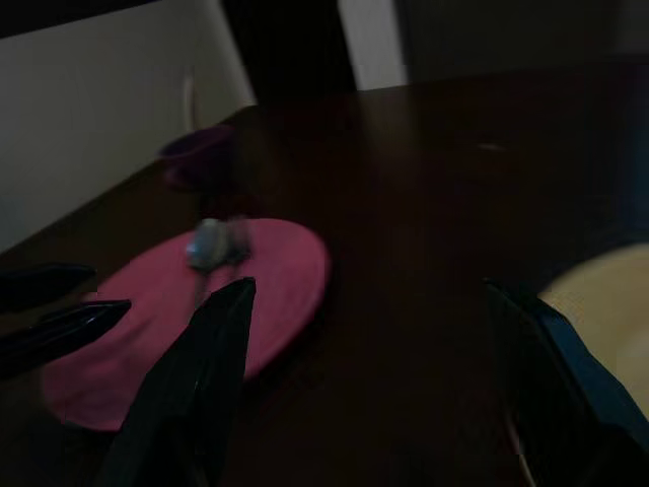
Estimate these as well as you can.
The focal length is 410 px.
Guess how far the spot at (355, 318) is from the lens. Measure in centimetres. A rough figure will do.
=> I'd estimate 26 centimetres.
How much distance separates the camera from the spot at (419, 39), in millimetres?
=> Close to 970 millimetres.
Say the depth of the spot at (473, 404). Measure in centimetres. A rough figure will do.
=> 19 centimetres from the camera.
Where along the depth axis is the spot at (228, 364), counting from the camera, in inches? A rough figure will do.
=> 3 inches from the camera.
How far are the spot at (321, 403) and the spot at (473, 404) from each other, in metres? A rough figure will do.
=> I get 0.08 metres.
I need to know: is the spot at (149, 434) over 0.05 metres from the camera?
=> Yes
